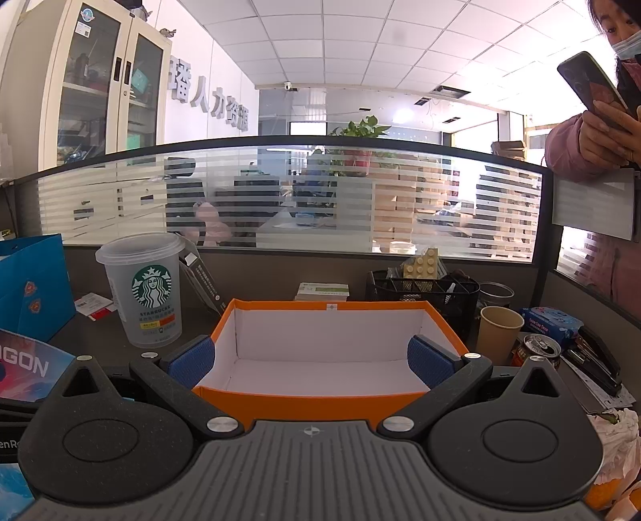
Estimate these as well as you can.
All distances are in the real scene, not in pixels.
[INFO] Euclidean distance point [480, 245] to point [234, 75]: 391 centimeters
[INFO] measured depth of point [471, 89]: 358 centimeters
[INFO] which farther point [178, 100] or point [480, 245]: Point [178, 100]
